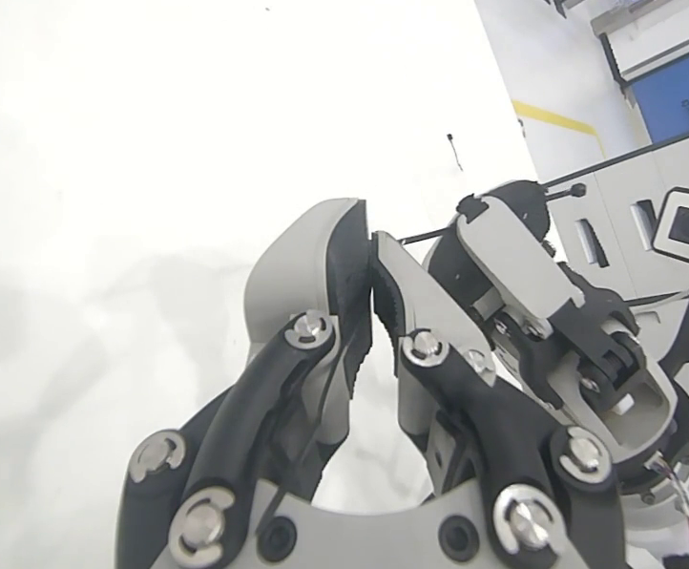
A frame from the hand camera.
Straight-line distance, the surface at (468, 98) to the surface at (512, 16): 246.1 cm.
From where the picture was taken, the surface at (129, 551) is about 6.9 cm away.
The photo places the surface at (468, 98) at a depth of 51.6 cm.
Ranking the surface at (98, 511) and the surface at (512, 16) by depth, the farther comes out as the surface at (512, 16).
Looking through the camera, the surface at (286, 62) is about 30.8 cm away.
